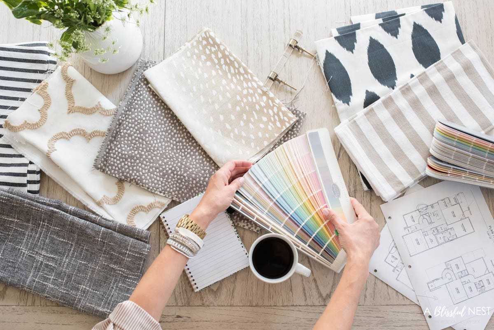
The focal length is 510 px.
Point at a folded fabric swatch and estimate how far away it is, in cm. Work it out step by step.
Location: (156, 146)
Opposite edges: (113, 117), (208, 178)
Size in pixels = √((208 − 113)² + (178 − 117)²) = 113 px
True size ≈ 23.0 cm
Distance = focal length × true size / size in pixels = 510 × 23.0 / 113 = 103.8 cm
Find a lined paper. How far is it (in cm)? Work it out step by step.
Location: (213, 249)
Opposite edges: (180, 204), (229, 275)
Size in pixels = √((229 − 180)² + (275 − 204)²) = 86 px
True size ≈ 17.3 cm
Distance = focal length × true size / size in pixels = 510 × 17.3 / 86 = 102.6 cm
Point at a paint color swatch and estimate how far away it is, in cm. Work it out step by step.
Location: (299, 196)
Opposite edges: (278, 148), (335, 270)
Size in pixels = √((335 − 278)² + (270 − 148)²) = 135 px
True size ≈ 26.6 cm
Distance = focal length × true size / size in pixels = 510 × 26.6 / 135 = 100.5 cm
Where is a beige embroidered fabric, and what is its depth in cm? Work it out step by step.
Location: (77, 145)
Opposite edges: (34, 92), (140, 226)
Size in pixels = √((140 − 34)² + (226 − 92)²) = 171 px
True size ≈ 35.4 cm
Distance = focal length × true size / size in pixels = 510 × 35.4 / 171 = 105.6 cm
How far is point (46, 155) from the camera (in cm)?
104.8
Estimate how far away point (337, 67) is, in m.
1.07
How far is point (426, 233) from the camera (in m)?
1.05
